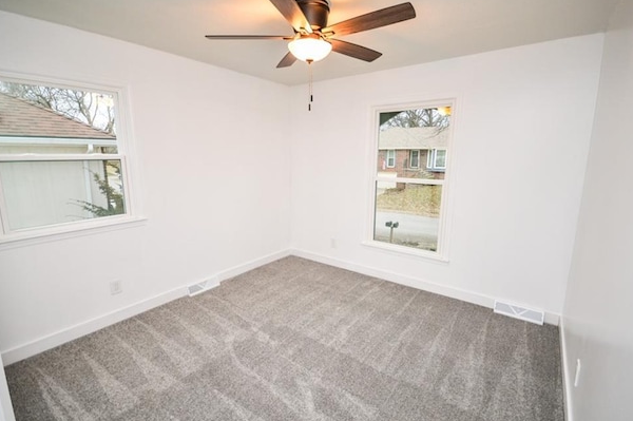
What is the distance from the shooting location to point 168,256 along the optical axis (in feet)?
9.89

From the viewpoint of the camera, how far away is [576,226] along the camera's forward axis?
2478 millimetres

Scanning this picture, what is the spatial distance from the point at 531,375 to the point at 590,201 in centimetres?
128

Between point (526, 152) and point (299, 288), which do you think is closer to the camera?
point (526, 152)

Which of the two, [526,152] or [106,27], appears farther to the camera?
[526,152]

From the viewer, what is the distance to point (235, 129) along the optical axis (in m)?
3.47

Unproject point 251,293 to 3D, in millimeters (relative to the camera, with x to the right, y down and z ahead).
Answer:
(-721, 922, 3244)

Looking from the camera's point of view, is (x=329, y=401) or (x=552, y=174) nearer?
(x=329, y=401)

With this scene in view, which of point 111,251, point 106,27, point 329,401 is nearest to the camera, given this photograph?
point 329,401

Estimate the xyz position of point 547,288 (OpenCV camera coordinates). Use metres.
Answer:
(2.10, 0.71, 2.71)

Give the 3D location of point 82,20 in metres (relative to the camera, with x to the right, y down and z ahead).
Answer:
(-1.68, -1.36, 2.09)

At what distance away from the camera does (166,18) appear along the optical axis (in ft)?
6.72

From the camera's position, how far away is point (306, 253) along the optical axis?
14.3 feet

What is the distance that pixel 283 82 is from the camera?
3.90 meters

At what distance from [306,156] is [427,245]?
197 cm

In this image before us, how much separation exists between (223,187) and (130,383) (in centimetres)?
207

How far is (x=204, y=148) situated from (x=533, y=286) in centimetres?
355

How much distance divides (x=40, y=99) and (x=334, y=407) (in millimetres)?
3048

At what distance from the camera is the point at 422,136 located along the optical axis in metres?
3.28

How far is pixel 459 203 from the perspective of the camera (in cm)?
305

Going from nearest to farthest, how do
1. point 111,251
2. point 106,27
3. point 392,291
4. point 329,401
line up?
point 329,401 → point 106,27 → point 111,251 → point 392,291

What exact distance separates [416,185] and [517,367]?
1.93 meters

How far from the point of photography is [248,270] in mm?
3850
